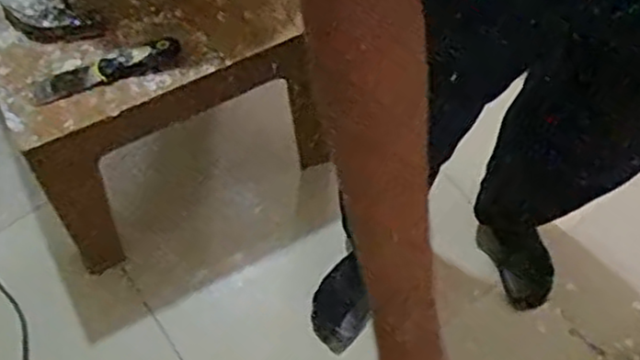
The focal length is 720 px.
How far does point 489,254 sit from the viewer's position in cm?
132.4

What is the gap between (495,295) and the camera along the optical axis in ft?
4.32

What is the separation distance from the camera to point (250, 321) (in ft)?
4.11

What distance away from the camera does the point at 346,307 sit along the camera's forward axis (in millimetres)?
1291

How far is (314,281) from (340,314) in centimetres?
7.5

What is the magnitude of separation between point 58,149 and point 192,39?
0.24 metres

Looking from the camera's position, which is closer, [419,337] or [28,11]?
[419,337]

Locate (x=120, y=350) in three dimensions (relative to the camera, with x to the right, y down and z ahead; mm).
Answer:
(-343, 292, 1232)

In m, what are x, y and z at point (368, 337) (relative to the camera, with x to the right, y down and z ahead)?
(0.085, 0.279, 1.282)

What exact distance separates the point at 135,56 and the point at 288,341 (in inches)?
23.17

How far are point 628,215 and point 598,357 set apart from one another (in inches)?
10.77

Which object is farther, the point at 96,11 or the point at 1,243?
the point at 1,243

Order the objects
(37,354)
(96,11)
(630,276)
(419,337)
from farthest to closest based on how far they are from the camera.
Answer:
(630,276)
(37,354)
(96,11)
(419,337)

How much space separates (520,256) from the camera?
1.33 m

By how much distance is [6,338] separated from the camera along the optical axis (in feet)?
4.08

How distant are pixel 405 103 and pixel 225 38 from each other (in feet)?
1.91

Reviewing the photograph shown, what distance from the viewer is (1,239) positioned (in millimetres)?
1261

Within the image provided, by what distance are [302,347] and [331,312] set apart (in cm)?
7.9

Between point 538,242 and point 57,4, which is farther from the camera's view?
point 538,242

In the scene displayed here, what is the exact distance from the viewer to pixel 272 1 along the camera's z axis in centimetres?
100.7

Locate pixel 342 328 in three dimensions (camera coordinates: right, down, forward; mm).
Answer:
(39, 262, 1278)

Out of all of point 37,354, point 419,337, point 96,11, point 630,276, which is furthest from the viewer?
point 630,276

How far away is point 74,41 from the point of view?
92.3 centimetres
